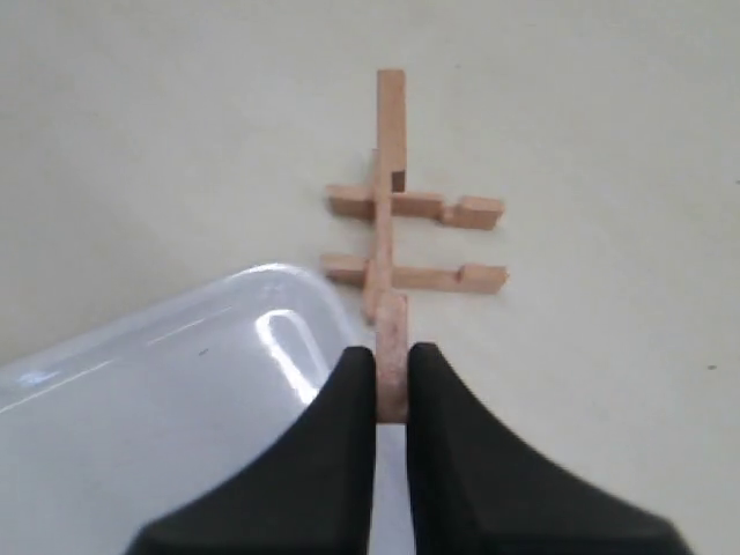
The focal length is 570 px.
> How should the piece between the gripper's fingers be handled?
It should be held firmly but gently and moved slowly so that it does not knock the pieces below.
> What's the as-the-crow-flies distance from point column 622, row 303 to the single stick at column 391, row 139 in m?
0.163
> Along the viewing direction, how far away is point column 600, row 110 in m?
0.279
> Tell me whether the single stick at column 391, row 139 is closer to the camera than point column 310, row 202. (yes/no)
yes
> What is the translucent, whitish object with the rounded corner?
A plastic container
> Between point column 732, row 31 and point column 510, row 303, which is nearer the lens?
point column 510, row 303
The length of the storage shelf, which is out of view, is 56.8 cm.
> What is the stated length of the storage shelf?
The stated length of the storage shelf is 56.8 cm.
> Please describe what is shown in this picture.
A dark two-fingered gripper holds a light brown notched piece above a pale surface, where similar pieces lie beside a translucent container.
